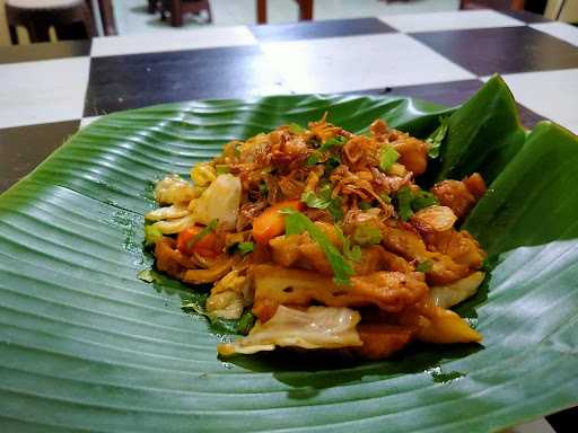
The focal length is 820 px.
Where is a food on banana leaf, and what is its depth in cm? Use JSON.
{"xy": [324, 241], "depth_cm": 36.4}
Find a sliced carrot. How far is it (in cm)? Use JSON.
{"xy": [272, 221], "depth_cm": 39.1}
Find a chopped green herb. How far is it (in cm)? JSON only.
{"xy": [322, 241], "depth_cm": 36.4}
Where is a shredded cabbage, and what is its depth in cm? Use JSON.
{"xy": [300, 330], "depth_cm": 35.4}
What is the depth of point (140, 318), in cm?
37.0
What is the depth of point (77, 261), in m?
0.389
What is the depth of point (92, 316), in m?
0.359
